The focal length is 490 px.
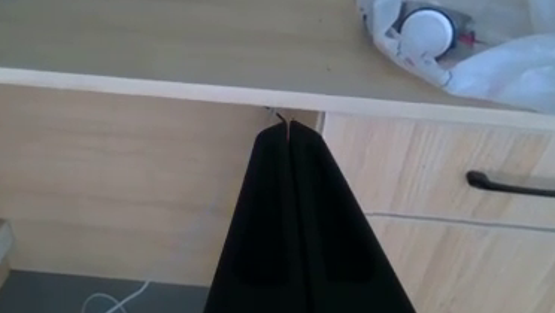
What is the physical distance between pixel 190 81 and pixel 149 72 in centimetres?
4.3

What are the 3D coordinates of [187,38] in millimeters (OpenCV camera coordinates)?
(-99, -132, 559)

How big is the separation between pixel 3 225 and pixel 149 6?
0.917 meters

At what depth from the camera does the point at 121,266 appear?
138.4 centimetres

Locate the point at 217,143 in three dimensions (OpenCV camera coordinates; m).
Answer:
(-0.129, -0.023, 1.114)

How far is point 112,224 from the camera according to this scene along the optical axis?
128.1cm

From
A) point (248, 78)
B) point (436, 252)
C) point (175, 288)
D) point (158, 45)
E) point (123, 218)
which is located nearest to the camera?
point (248, 78)

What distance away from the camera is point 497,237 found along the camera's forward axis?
1.944 ft

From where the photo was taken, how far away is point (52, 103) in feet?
3.457

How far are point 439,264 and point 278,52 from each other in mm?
330

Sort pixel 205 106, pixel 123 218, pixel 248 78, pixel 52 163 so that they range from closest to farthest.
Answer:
1. pixel 248 78
2. pixel 205 106
3. pixel 52 163
4. pixel 123 218

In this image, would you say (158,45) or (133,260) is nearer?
(158,45)

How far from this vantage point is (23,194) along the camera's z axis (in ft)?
3.992

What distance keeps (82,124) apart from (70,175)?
0.529 feet

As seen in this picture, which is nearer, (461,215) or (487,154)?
(487,154)

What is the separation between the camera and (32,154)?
114.0 centimetres

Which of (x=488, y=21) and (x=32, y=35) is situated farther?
(x=488, y=21)

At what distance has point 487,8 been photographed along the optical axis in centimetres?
66.2

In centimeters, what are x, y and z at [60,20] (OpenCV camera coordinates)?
(-25.1, -15.8, 57.1)

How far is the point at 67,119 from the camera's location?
1.080m

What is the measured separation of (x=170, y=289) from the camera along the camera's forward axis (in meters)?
1.397

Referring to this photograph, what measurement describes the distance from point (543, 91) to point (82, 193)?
1.055 meters
